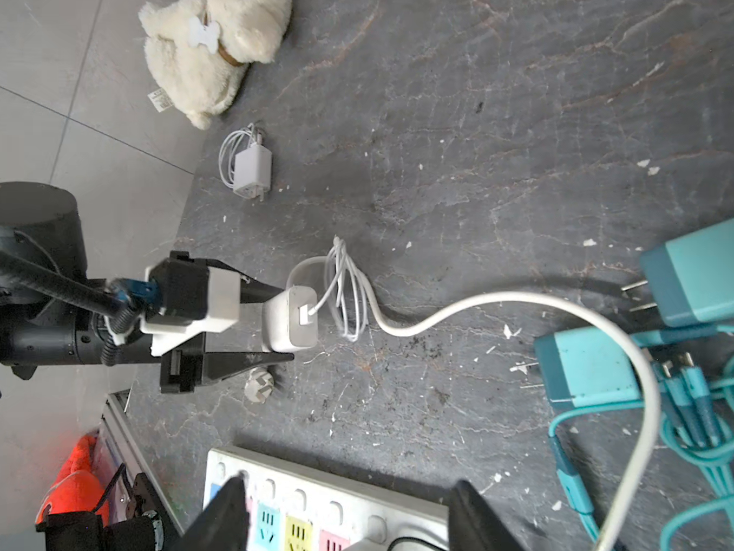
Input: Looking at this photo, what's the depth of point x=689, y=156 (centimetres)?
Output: 22.6 centimetres.
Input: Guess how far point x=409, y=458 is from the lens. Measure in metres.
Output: 0.293 metres.
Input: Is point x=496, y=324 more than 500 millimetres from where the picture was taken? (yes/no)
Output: No.
